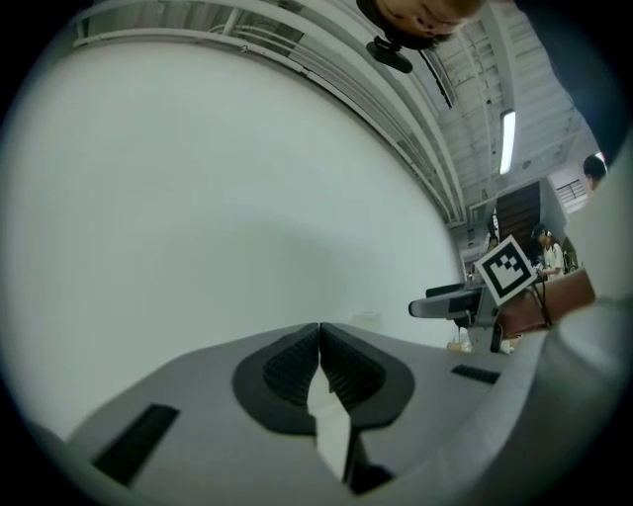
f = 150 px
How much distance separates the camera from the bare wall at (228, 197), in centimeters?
25.6
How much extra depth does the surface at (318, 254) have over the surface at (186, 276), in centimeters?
16.5
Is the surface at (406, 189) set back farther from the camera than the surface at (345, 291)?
yes
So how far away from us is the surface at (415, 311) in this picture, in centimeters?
20.5
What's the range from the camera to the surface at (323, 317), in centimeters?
30.9
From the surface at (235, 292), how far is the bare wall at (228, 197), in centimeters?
18.0
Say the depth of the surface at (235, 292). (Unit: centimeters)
22.4
